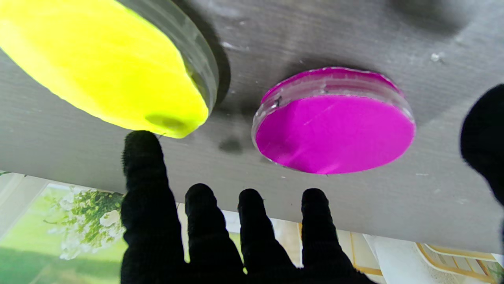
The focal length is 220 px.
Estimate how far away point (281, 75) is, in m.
0.106
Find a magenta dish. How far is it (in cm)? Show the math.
Location: (334, 130)
Edges: (252, 120), (414, 120)
Size in pixels = 414 - 252 = 162 px
Physical size ≈ 7.7 cm
Depth = focal length * physical size / size in pixels = 220 * 7.7 / 162 = 10.5 cm
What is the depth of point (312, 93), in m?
0.094
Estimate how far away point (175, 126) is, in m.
0.122
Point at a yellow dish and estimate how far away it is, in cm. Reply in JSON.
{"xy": [102, 66], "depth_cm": 8.9}
